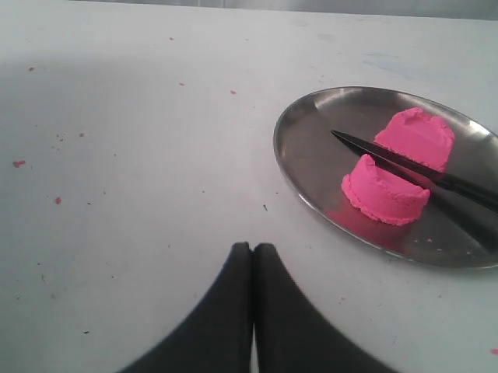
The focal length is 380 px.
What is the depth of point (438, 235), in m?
0.32
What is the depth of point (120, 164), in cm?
34.5
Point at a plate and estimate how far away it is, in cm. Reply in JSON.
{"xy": [454, 235], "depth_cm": 32.0}
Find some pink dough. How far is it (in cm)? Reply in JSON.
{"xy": [417, 135], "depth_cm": 36.9}
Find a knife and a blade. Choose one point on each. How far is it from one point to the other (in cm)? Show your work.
Knife: pixel (471, 190), depth ~ 35.9 cm
Blade: pixel (377, 151), depth ~ 37.0 cm
Gap across the image ~ 9.0 cm
Depth gap = 37.0 - 35.9 = 1.1 cm
Distance = sqrt(gap across the image**2 + depth gap**2) = sqrt(9.0**2 + 1.1**2) = 9.1 cm
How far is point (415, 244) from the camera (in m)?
0.31
